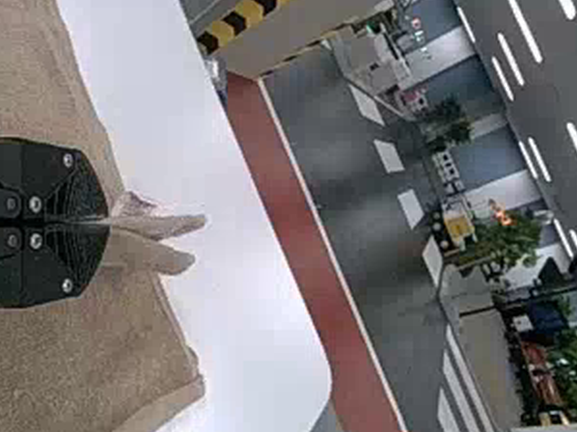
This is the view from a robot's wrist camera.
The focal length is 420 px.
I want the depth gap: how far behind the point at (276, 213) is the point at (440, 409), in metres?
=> 1.61 m, approximately.
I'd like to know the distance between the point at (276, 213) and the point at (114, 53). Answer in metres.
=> Somewhere around 2.19 m.
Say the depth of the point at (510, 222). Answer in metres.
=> Around 8.51 m.
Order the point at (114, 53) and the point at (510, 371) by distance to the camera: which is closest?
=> That would be the point at (114, 53).
